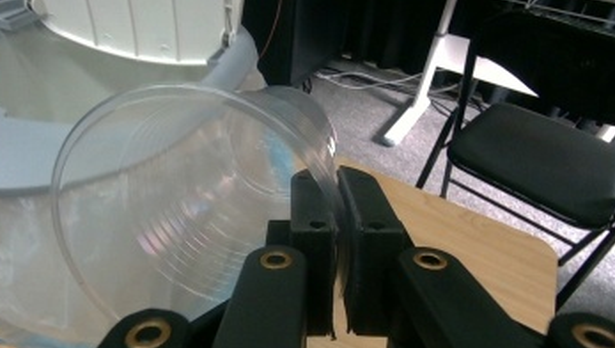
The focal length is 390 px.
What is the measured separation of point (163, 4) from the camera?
24.3 cm

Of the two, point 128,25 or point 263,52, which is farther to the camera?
point 263,52

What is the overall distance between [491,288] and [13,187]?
0.44 metres

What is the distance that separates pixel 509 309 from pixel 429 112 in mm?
1670

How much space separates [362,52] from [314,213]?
232.6cm

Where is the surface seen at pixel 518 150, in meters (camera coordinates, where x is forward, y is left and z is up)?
(0.960, -0.514, 0.058)

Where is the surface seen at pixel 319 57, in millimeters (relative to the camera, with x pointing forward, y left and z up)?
(2023, -62, 604)

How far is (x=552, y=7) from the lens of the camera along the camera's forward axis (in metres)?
1.48

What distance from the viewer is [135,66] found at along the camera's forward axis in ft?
0.93

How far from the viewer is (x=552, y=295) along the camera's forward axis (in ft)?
1.39

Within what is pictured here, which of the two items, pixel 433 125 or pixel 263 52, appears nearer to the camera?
pixel 263 52

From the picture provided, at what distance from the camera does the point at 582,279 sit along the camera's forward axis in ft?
2.92

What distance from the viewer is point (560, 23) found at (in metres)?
0.66

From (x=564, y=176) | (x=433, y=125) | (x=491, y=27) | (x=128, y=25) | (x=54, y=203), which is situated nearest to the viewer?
(x=54, y=203)

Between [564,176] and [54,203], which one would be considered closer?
[54,203]

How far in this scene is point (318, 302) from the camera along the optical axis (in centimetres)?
8.1

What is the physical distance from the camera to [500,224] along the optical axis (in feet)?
1.65

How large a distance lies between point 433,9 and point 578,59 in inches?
56.17

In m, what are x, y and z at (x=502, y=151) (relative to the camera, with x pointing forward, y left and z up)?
(0.946, -0.468, 0.053)

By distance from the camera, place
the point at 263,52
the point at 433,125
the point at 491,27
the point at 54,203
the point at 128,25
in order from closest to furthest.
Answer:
the point at 54,203, the point at 128,25, the point at 491,27, the point at 263,52, the point at 433,125

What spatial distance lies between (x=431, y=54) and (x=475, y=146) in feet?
3.04

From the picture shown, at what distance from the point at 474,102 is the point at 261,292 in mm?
2203

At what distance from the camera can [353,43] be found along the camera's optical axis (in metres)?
2.28
